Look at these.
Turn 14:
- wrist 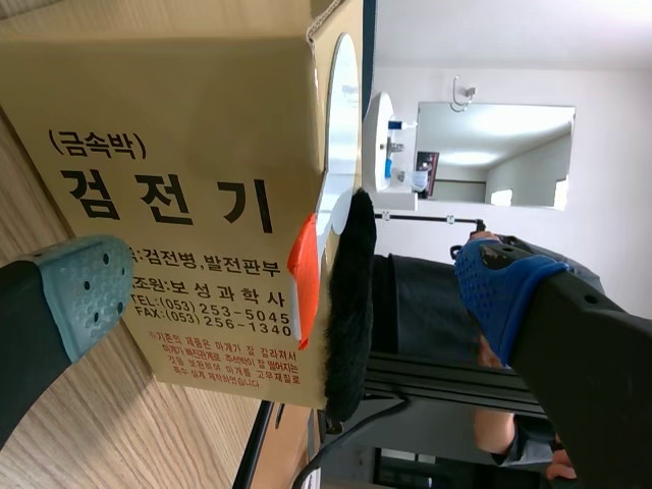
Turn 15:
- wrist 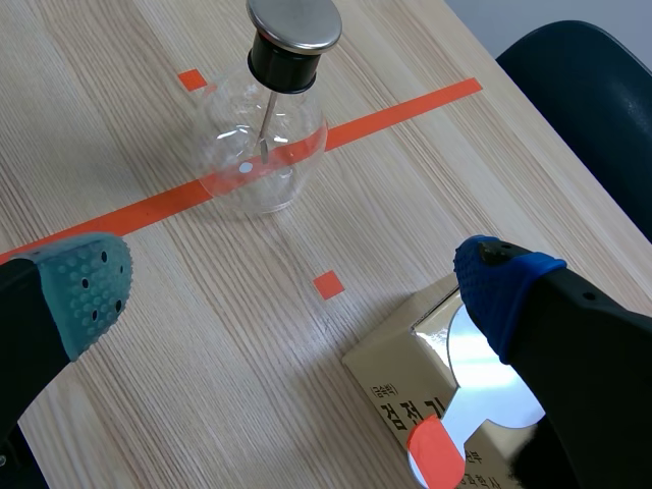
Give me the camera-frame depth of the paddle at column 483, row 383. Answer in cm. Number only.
20.0
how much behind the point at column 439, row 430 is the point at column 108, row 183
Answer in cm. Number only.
10.9
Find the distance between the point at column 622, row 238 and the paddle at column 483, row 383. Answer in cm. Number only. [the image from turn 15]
35.6
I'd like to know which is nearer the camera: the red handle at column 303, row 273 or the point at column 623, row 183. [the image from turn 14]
red handle at column 303, row 273
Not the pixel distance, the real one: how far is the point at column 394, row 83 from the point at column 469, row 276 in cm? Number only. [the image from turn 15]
37.3
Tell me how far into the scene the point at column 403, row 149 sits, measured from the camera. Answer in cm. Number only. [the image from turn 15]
39.4
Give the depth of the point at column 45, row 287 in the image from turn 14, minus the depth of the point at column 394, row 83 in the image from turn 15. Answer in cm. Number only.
-34.8
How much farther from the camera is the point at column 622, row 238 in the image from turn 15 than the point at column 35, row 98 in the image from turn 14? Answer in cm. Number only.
32.8
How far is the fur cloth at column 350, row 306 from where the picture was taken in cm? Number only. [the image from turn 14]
15.0
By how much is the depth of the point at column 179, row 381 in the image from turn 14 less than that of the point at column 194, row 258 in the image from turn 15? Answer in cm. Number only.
7.6
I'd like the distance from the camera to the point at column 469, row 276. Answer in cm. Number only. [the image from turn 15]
10.6
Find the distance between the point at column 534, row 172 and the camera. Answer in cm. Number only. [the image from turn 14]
244.6
